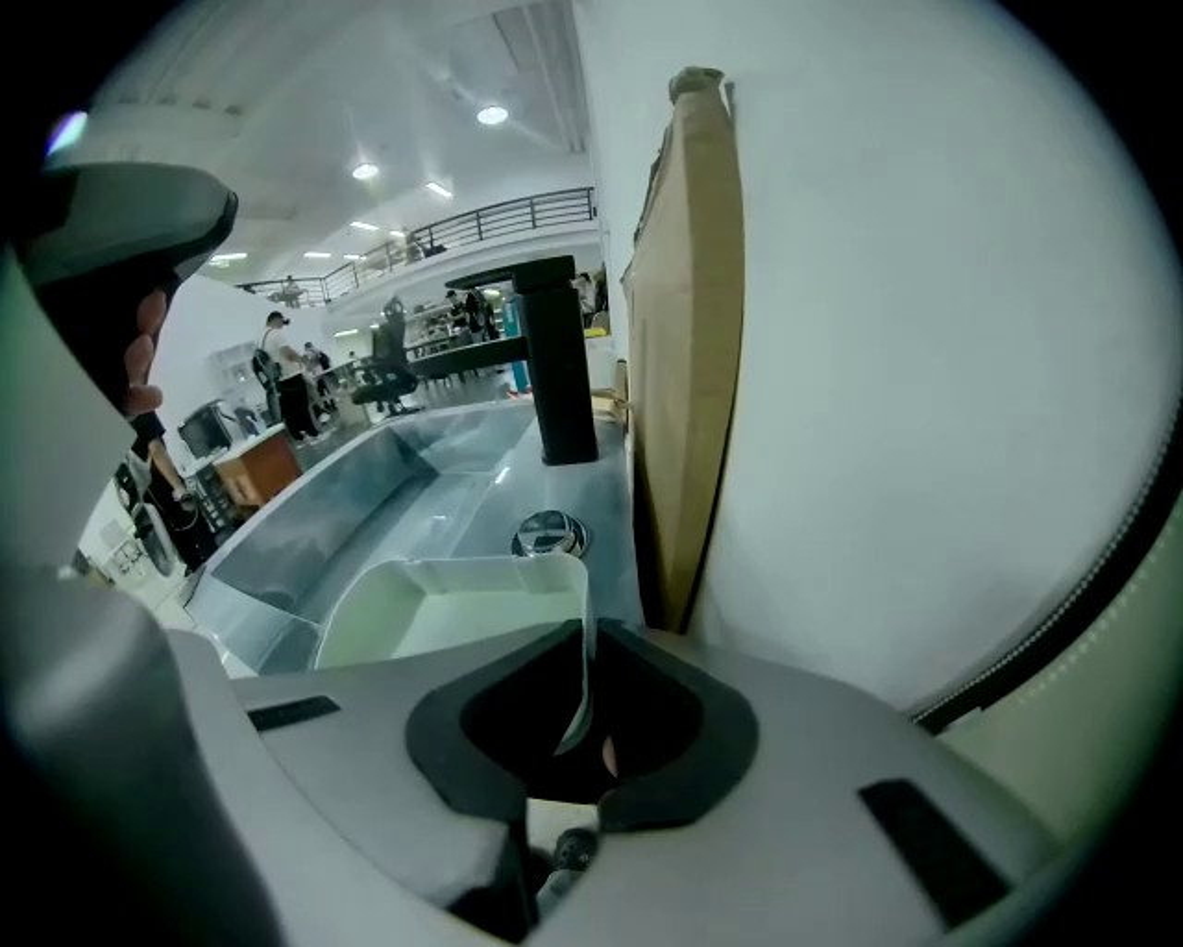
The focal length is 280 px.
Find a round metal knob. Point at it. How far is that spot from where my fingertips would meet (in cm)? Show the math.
Where the fingertips would meet: at (576, 605), depth ≈ 10.7 cm
Round metal knob: at (549, 535), depth ≈ 17.5 cm
Forward = object depth − fingertip depth = 17.5 − 10.7 = 6.8 cm
Right of the fingertips ≈ -2.1 cm
Down from the fingertips ≈ -1.4 cm
Straight-line distance = √(forward² + right² + down²) = √(6.8² + (-2.1)² + (-1.4)²) = 7.3 cm
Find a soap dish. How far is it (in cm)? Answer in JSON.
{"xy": [455, 609], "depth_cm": 14.4}
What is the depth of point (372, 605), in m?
0.13
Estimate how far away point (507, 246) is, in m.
4.55
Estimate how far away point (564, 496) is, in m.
0.22
